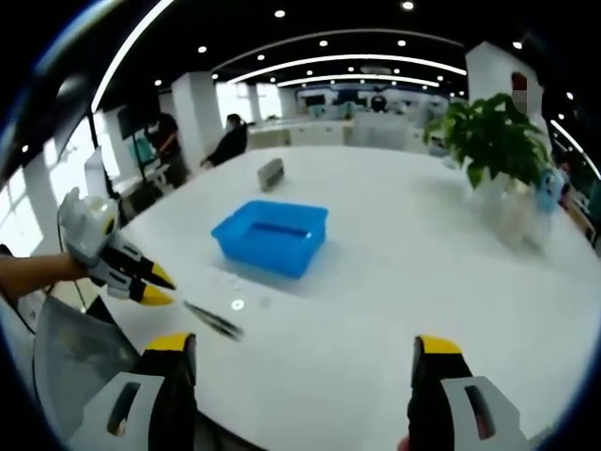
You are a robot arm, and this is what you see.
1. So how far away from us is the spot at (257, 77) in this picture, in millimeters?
About 3997 millimeters.
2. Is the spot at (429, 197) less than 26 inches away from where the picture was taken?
Yep.
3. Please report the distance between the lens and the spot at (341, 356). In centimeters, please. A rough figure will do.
About 19 centimeters.
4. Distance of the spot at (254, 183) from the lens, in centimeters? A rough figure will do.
About 64 centimeters.
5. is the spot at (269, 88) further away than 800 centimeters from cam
Nope.
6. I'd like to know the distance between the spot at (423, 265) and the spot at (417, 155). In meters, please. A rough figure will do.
About 0.78 meters.
